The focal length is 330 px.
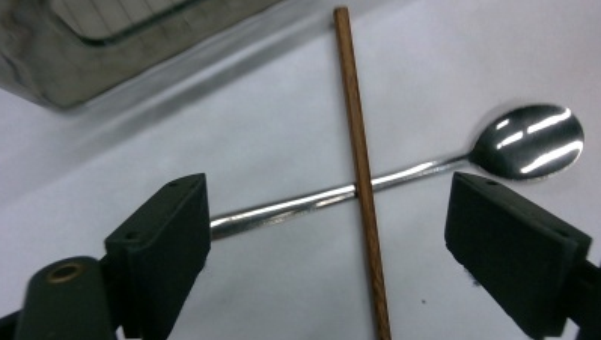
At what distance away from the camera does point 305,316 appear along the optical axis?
0.14m

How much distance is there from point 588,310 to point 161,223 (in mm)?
85

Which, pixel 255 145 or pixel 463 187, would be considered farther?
pixel 255 145

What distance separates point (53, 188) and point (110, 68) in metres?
0.06

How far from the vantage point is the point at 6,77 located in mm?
106

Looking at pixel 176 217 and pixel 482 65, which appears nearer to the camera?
pixel 176 217

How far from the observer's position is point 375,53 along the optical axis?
162mm

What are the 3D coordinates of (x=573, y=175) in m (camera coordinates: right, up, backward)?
(0.140, -0.003, -0.165)

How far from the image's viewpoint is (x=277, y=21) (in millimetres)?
158

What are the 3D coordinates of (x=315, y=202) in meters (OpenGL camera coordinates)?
(0.007, -0.015, -0.149)

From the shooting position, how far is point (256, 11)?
153 mm

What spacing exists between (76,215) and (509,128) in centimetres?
19.9

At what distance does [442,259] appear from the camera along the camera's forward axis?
0.499 feet

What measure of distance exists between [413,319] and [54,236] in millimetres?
159

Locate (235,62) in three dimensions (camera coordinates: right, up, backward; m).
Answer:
(-0.030, 0.051, -0.154)

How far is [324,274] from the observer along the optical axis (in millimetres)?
146

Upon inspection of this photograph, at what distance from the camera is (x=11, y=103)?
140 millimetres

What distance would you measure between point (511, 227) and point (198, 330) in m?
0.12

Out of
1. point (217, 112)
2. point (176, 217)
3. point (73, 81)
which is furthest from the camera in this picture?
point (217, 112)

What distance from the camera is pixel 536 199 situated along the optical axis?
161 millimetres

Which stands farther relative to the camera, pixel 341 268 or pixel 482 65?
pixel 482 65

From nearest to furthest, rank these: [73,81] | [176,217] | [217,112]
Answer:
[176,217] < [73,81] < [217,112]

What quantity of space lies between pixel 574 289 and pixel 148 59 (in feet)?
0.52
